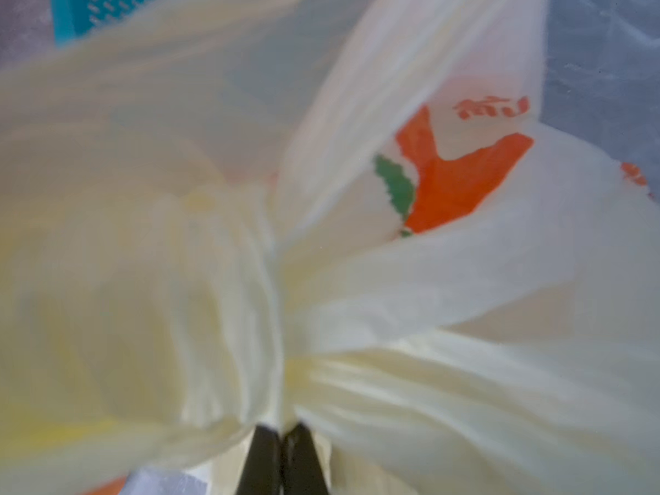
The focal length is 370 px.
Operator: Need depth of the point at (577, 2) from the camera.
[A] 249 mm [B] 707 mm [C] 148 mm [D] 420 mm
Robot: A
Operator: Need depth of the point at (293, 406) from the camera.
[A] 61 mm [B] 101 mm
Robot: B
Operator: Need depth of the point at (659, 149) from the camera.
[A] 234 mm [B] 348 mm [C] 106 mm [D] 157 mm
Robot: A
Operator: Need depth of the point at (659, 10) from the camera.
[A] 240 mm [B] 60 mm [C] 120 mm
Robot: A
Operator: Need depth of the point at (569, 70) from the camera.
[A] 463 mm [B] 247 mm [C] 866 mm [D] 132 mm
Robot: B
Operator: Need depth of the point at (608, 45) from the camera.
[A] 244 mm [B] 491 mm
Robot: A
